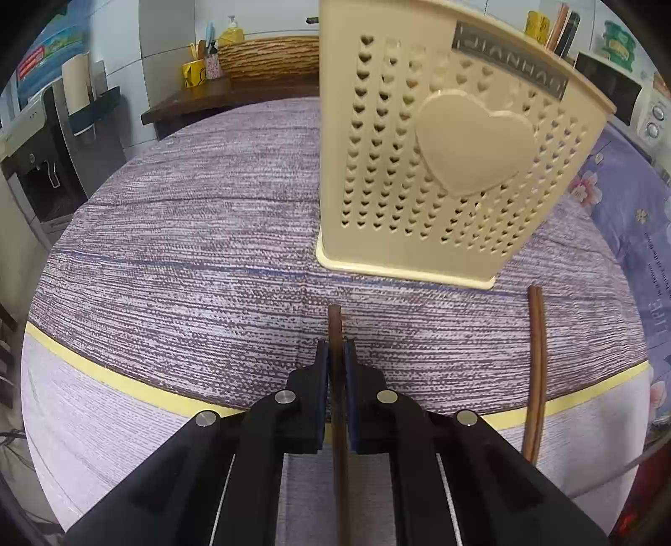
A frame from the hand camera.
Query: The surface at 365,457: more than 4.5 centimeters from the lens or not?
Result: Yep
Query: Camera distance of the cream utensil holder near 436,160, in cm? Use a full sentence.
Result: Along the camera's viewing axis, the cream utensil holder near 436,160 is 9.4 centimeters out.
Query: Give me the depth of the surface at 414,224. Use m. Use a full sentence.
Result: The z-distance from the camera to the surface at 414,224 is 0.131 meters.
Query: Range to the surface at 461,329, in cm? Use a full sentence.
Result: The camera is separated from the surface at 461,329 by 14.6 centimeters.
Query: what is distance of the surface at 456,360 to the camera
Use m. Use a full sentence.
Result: The surface at 456,360 has a depth from the camera of 0.134 meters.
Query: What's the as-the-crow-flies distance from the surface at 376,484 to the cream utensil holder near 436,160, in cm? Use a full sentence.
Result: The surface at 376,484 and the cream utensil holder near 436,160 are 14.9 centimeters apart.
